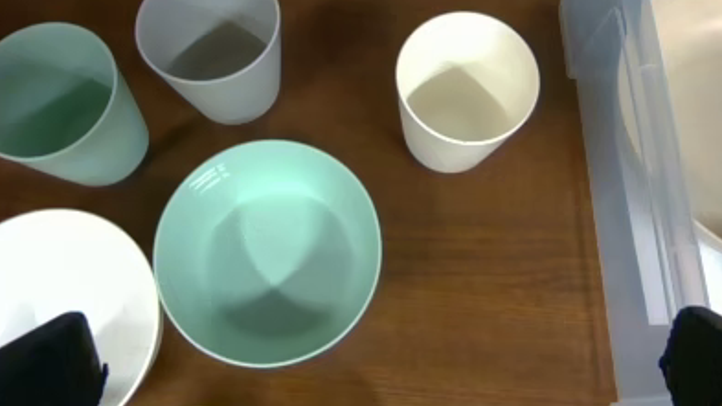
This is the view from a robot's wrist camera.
### With the least rotation, the arm should get the green cup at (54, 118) off the edge of the image. Should the camera yaw right or left?
right

### If this photo were printed and then turned round through a half circle, which side would the green cup be on, right or left?
right

